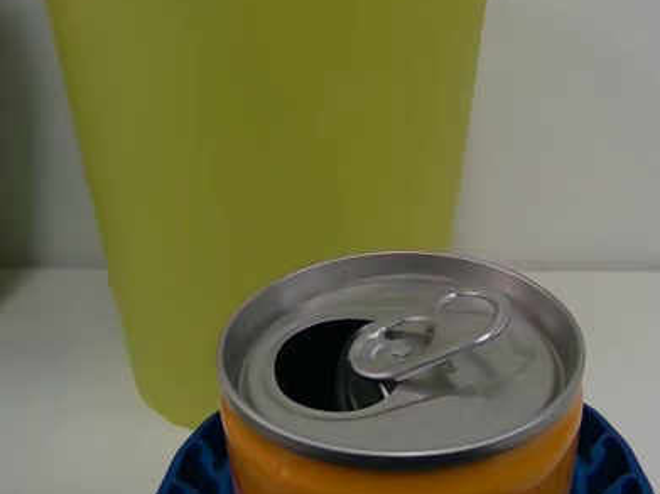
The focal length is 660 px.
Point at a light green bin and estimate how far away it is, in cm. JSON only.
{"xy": [235, 71], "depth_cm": 22.0}
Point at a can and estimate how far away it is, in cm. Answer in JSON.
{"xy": [345, 479], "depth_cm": 8.9}
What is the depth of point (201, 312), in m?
0.262
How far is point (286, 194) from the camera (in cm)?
24.0
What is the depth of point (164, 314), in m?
0.271
